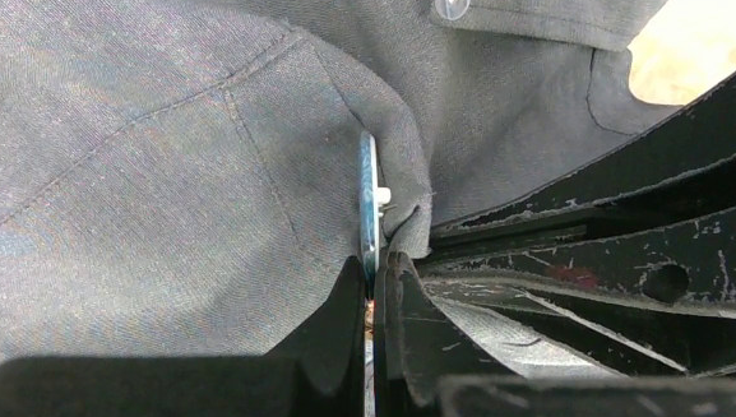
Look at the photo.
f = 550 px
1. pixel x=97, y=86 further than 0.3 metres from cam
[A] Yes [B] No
[B] No
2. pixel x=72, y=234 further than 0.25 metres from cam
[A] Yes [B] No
[B] No
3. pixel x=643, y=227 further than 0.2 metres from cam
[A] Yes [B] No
[B] No
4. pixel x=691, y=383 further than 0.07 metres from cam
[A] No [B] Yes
[A] No
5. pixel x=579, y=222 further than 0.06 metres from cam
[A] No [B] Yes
[B] Yes
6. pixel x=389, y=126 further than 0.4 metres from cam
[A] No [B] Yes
[A] No
